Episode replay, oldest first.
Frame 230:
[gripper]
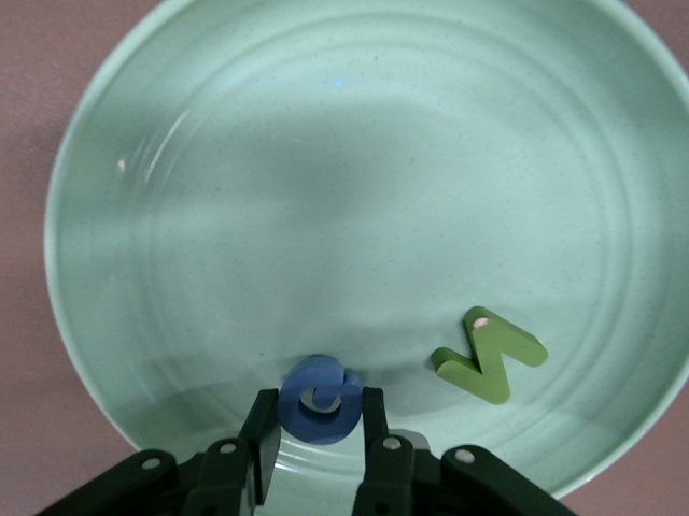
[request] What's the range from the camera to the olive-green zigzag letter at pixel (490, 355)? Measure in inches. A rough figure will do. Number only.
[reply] 6
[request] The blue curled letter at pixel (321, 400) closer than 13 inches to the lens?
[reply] Yes.
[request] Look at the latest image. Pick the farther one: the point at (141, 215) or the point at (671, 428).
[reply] point at (671, 428)
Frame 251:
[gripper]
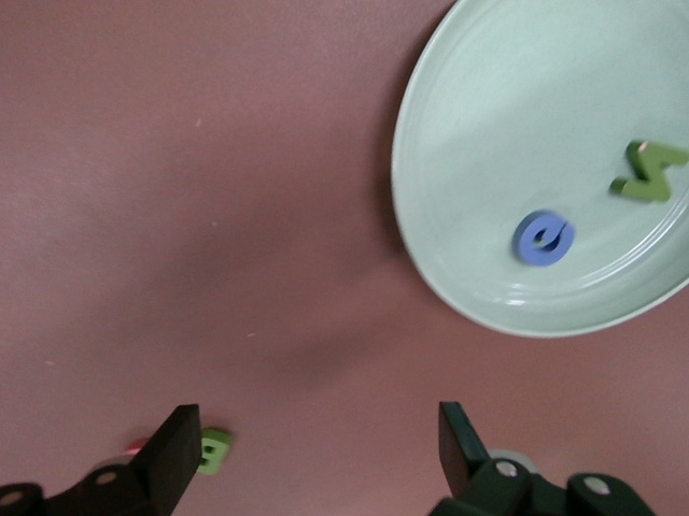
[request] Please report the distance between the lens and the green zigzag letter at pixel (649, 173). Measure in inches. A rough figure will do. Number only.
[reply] 9
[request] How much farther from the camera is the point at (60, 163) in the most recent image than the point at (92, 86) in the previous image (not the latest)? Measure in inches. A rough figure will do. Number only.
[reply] 4
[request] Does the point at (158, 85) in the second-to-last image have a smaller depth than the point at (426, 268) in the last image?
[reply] Yes.
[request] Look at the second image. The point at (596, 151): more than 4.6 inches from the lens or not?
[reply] Yes.
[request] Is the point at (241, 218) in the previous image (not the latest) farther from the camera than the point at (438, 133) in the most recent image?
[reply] No.
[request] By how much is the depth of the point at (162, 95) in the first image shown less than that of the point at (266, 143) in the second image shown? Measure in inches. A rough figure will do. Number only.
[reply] 4
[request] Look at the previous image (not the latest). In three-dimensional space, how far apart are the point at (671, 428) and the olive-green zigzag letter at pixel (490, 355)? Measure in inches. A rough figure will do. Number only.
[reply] 4
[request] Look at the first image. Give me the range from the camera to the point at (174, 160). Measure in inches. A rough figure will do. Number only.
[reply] 5
